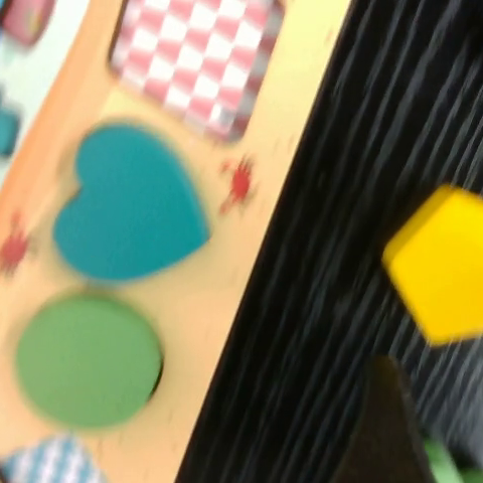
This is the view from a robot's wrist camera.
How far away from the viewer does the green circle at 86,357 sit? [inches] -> 6.0 inches
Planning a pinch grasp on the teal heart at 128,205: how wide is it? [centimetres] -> 3.5 centimetres
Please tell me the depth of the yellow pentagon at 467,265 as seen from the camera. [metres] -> 0.142 metres
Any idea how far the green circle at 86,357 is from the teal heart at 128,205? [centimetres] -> 4.1 centimetres
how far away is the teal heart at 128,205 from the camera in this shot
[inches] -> 5.6 inches
